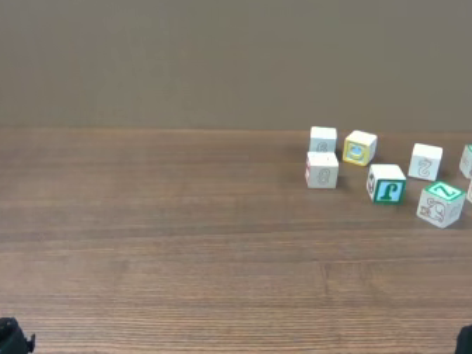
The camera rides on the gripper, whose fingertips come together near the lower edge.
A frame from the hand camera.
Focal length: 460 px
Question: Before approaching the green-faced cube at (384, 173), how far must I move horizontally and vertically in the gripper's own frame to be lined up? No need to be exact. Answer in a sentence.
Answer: To center the green-faced cube at (384, 173) on the tool axis, the gripper moves 14 cm to the right and 12 cm down.

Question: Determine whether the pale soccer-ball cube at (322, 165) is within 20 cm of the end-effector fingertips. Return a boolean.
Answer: False

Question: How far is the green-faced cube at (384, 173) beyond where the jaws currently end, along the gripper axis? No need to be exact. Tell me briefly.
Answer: About 35 cm, forward only.

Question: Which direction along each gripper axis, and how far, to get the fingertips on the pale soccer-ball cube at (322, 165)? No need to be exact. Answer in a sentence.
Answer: Shift 8 cm to the right, 12 cm down and 36 cm forward.

